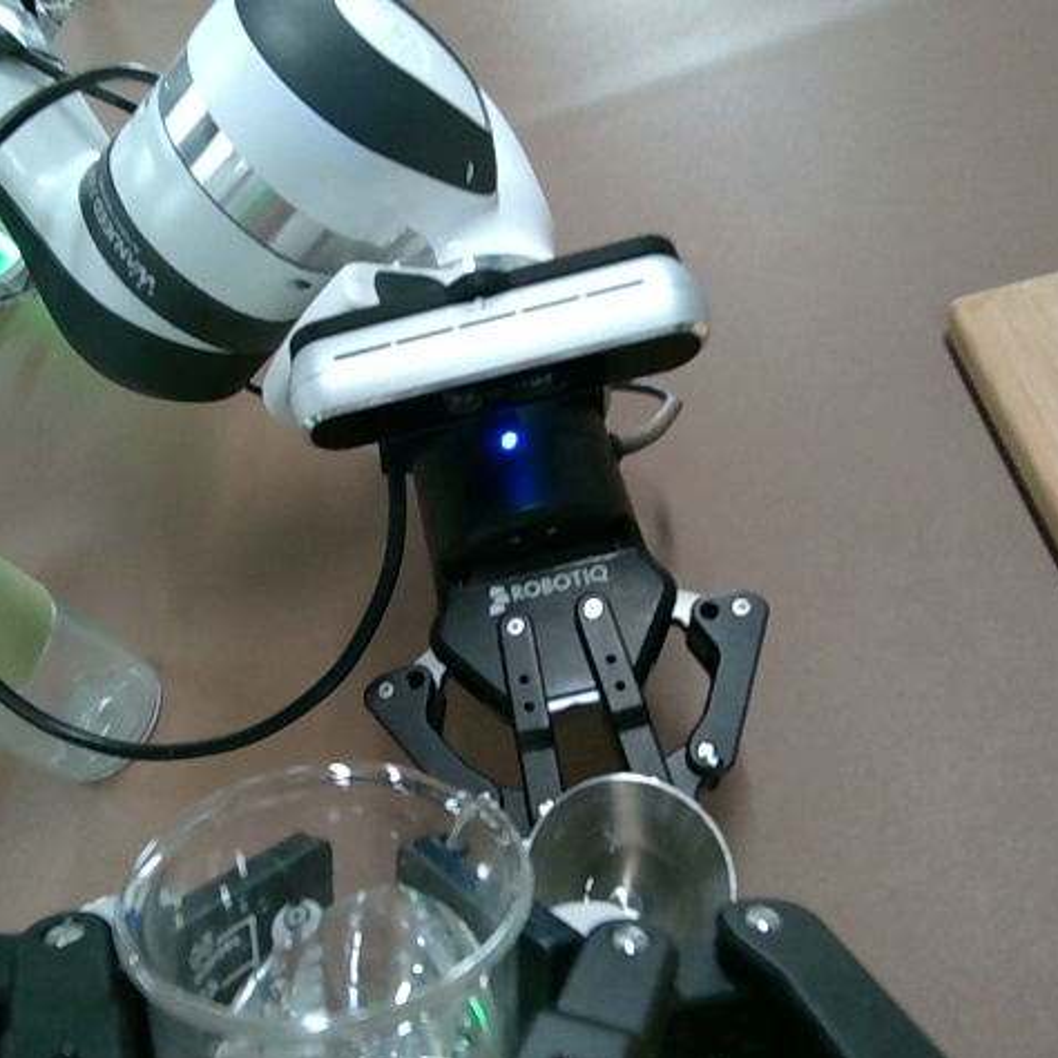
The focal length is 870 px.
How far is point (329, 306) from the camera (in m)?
0.261
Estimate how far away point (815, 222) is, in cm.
46.8
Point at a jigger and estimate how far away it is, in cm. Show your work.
Pixel: (628, 847)
Edge pixels: (539, 823), (736, 880)
Size in pixels = sqrt((736 - 539)^2 + (880 - 823)^2) = 205 px
Actual size: about 4.6 cm
Distance from the camera = focal length * actual size / size in pixels = 870 * 4.6 / 205 = 19.5 cm
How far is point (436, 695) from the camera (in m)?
0.273
